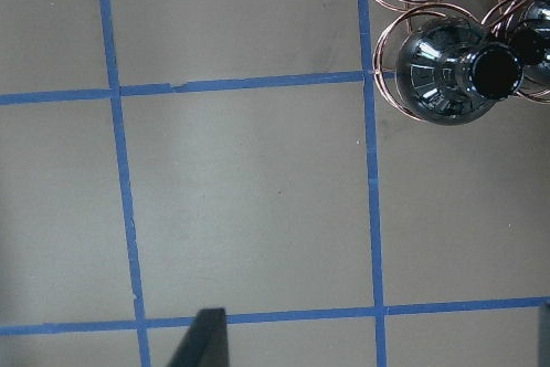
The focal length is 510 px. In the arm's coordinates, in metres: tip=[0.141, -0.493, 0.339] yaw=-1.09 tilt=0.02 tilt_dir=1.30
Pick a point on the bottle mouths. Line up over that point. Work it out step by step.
Bottle mouths: pixel (494, 70)
Spot straight below the gripper: (361, 159)
Error right in the image ≈ 0.058 m
Error up in the image ≈ 0.078 m
Image right, in the arm's axes = (cos(yaw), sin(yaw)) = (cos(-1.09), sin(-1.09)) = (0.462, -0.887)
Image up, in the arm's axes = (-sin(yaw), cos(yaw)) = (0.887, 0.462)
Move = error right × image right + error up × image up = 0.058 × (0.462, -0.887) + 0.078 × (0.887, 0.462) = (0.096, -0.015) m
New position = tip + move = (0.141, -0.493) + (0.096, -0.015) = (0.237, -0.508) m
Distance to move = √(0.096² + (-0.015)²) = 0.097 m
Lined up to begin with (within 0.02 m)? 0.097 ≥ 0.02, so no
